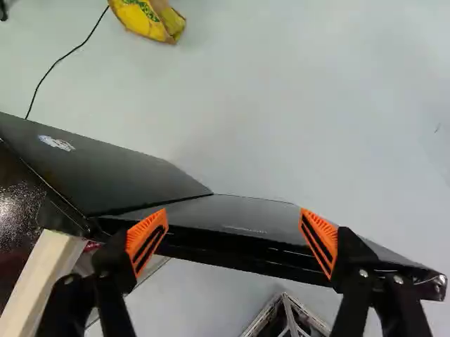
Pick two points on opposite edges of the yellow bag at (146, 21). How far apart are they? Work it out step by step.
Actual size ≈ 44.9 cm
Opposite edges: (121, 21), (185, 21)
Size in the image = 185 − 121 = 64 px
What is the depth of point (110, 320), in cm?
8.1
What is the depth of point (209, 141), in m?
1.07
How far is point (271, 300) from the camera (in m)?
0.95
